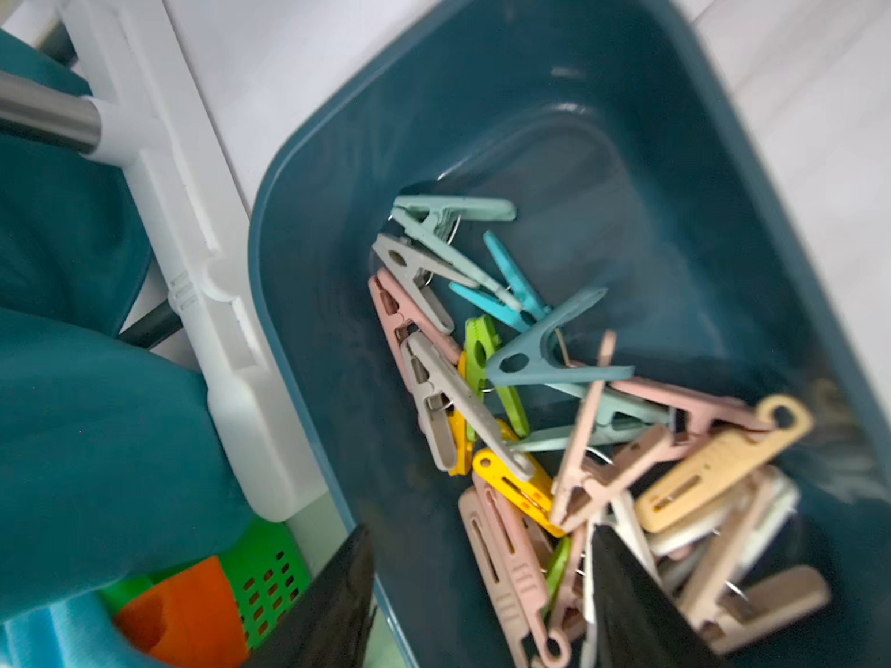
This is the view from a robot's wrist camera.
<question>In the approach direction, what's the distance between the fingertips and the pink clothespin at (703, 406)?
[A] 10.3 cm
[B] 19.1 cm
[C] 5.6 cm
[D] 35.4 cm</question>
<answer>C</answer>
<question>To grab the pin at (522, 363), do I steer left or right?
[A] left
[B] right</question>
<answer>B</answer>
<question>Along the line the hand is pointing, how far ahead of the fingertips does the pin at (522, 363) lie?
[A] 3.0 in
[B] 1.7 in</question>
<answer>A</answer>
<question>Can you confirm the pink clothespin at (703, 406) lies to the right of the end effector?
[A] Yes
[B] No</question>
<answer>A</answer>
